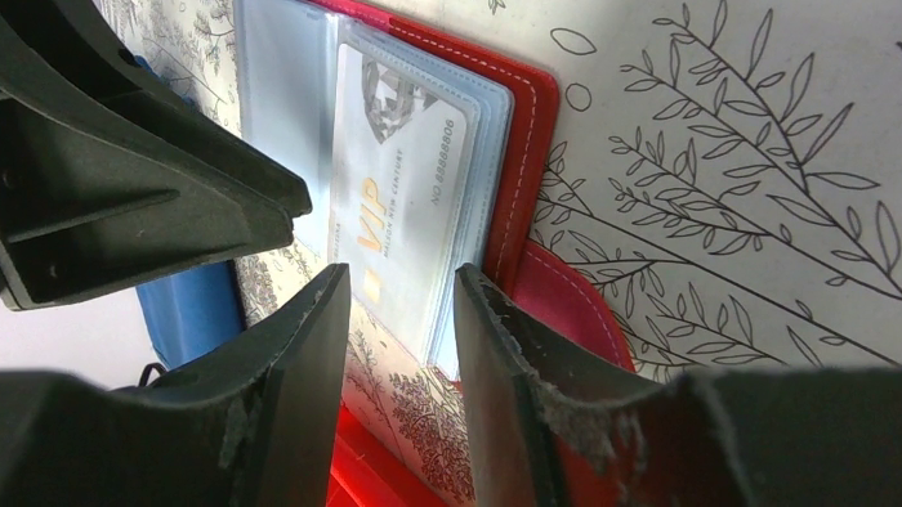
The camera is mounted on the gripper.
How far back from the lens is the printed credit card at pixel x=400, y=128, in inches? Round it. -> 6 inches
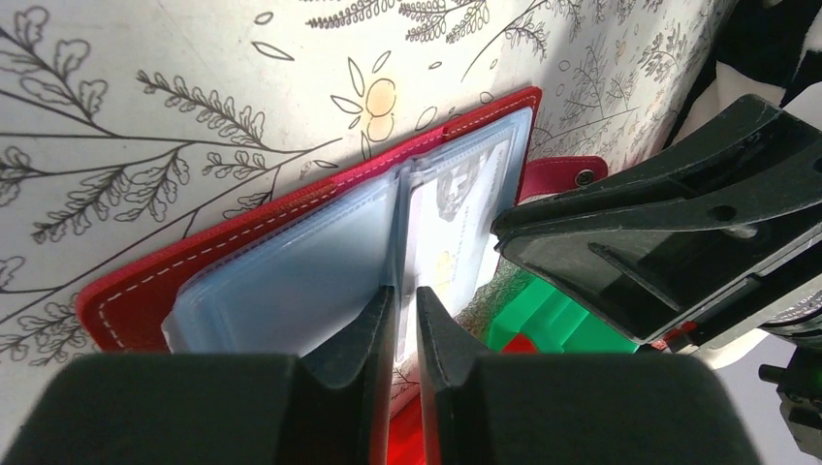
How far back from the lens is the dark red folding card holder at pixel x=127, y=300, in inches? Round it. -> 3 inches
